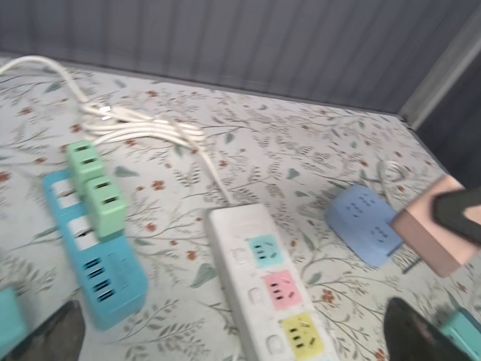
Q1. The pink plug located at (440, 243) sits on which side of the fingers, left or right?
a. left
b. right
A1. b

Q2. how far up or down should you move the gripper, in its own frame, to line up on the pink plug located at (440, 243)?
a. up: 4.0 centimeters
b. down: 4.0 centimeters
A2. b

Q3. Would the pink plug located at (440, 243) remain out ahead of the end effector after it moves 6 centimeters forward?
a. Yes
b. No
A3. a

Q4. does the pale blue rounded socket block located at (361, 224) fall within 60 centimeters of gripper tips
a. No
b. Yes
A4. b

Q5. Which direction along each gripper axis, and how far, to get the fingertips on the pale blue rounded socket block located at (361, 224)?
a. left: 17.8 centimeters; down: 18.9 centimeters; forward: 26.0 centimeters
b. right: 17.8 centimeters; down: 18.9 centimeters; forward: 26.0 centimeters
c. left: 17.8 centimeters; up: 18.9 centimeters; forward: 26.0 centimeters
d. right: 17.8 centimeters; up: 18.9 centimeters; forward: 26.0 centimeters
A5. b

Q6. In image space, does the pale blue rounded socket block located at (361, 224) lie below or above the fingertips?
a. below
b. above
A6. b

